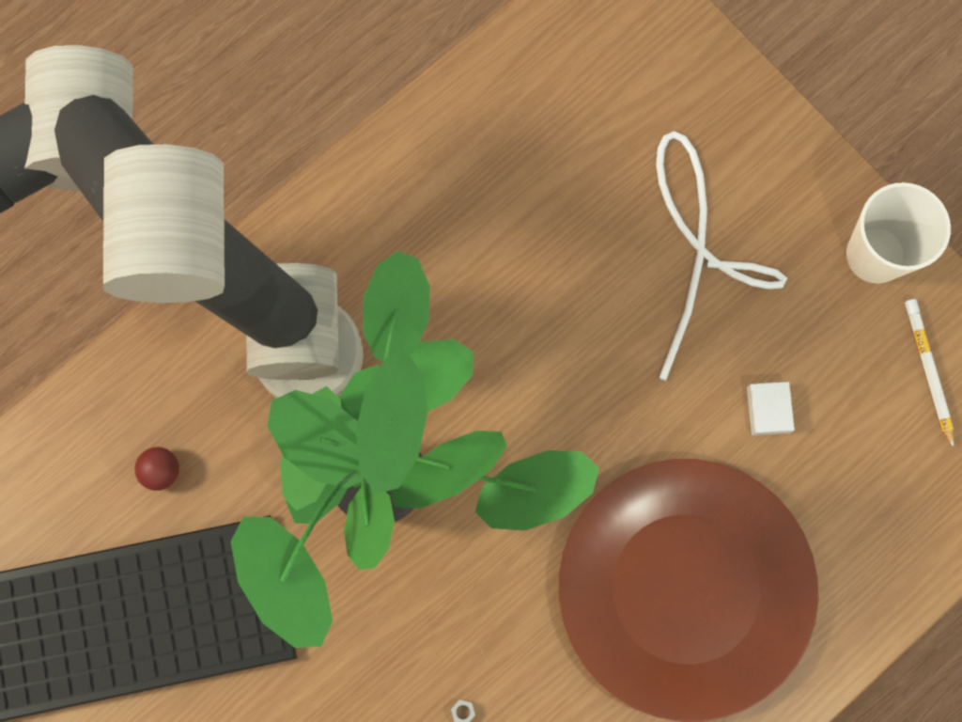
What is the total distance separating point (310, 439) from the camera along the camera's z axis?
3.502ft

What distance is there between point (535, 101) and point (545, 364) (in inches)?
10.27

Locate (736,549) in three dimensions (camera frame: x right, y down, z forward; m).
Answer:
(0.232, 0.171, 1.306)

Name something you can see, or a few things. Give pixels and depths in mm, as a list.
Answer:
- ball (157, 468): 1280 mm
- pencil (930, 368): 1335 mm

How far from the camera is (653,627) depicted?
4.237 feet

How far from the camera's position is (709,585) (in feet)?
4.26

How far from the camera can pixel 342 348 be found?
4.292ft

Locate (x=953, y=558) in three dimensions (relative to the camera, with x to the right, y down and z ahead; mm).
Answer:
(431, 181, 1310)

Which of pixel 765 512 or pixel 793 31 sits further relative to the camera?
pixel 793 31

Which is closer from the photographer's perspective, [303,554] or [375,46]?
[303,554]

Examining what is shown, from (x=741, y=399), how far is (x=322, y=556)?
41.4cm

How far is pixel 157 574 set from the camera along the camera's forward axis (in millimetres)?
1284

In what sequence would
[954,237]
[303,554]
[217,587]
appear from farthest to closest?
[954,237], [217,587], [303,554]

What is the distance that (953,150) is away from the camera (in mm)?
2251

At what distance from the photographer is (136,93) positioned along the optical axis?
2256mm

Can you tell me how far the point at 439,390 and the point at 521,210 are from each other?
0.26 m

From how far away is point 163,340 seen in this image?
134.4 cm

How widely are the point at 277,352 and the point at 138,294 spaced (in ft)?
0.80
